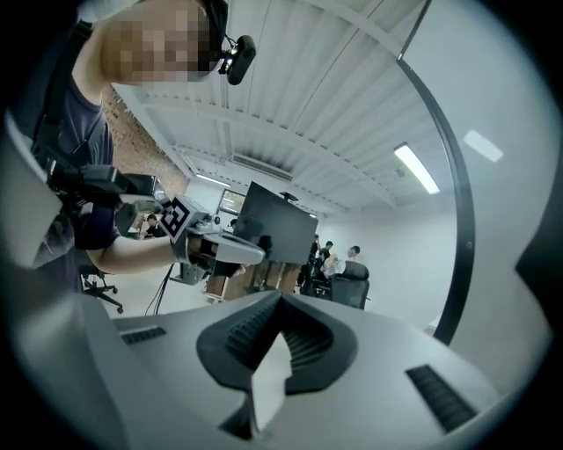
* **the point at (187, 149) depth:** 2.86m.
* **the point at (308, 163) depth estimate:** 2.65m.
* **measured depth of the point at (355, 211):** 4.02m.
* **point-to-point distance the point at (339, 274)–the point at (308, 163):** 2.33m.
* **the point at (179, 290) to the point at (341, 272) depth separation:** 0.60m.
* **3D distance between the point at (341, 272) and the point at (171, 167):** 4.79m.
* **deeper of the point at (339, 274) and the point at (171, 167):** The point at (171, 167).
